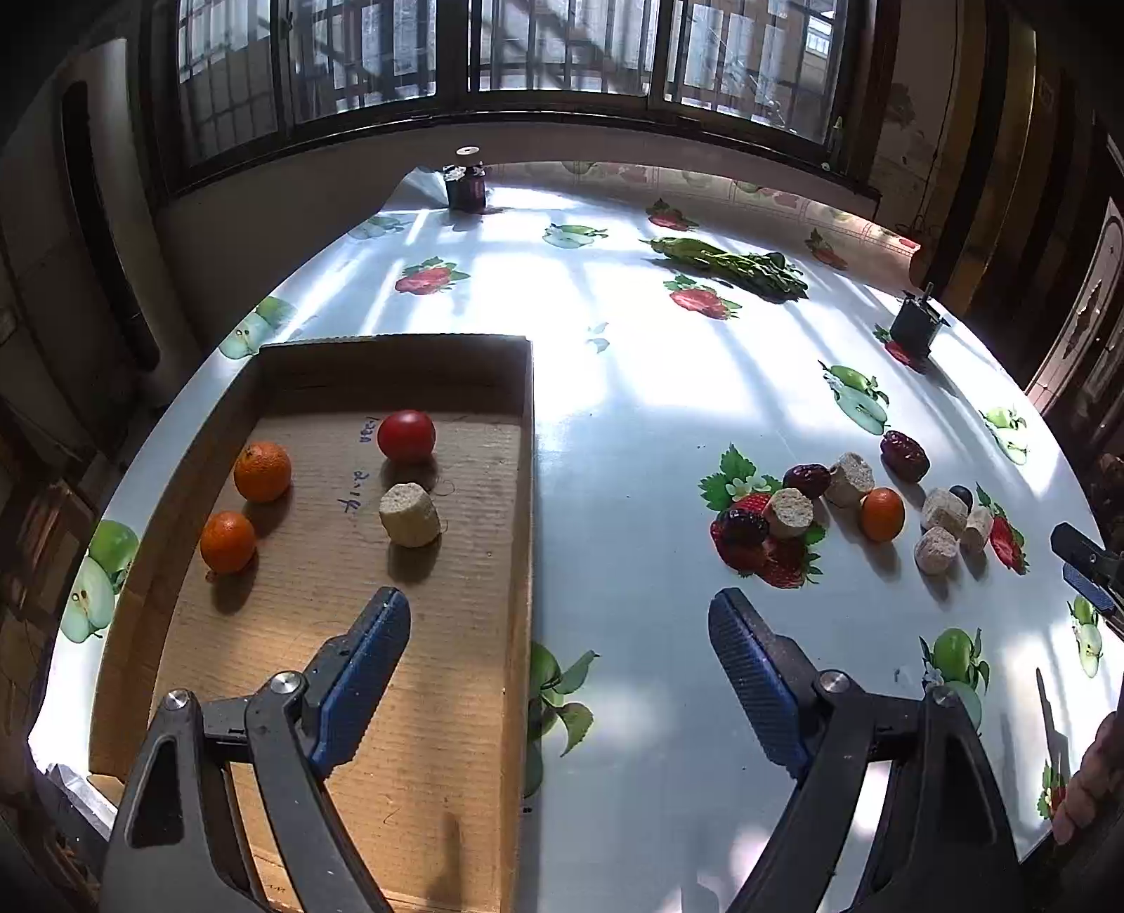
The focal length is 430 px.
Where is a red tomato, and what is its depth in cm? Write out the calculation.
Position in the image: (406, 435)
Endpoints: (406, 409), (406, 466)
Size in the image = 466 - 409 = 57 px
Real size: about 3.0 cm
Distance from the camera = focal length * real size / size in the image = 430 * 3.0 / 57 = 22.6 cm
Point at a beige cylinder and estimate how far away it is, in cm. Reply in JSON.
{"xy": [409, 515], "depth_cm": 18.3}
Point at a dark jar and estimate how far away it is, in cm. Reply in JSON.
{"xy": [466, 186], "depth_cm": 50.4}
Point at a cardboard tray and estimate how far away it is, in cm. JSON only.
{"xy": [524, 534], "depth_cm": 18.3}
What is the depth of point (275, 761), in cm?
4.8
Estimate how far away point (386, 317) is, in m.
0.336
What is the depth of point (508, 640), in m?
0.172
